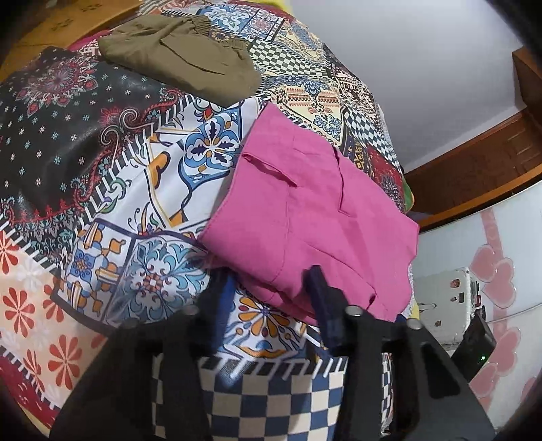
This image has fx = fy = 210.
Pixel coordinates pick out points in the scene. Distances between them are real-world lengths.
Going straight from point <418, 303> to point <255, 137> covers 107.6 cm.
The bedspread at <101, 169> has a depth from the camera of 12.7 cm.
Between point <255, 137> and point <305, 292>, the one lying at greater depth is point <255, 137>.
Point <280, 336> is at a depth of 11.0 cm.
The estimated depth of point <127, 299> from the camera is 8.9 cm.
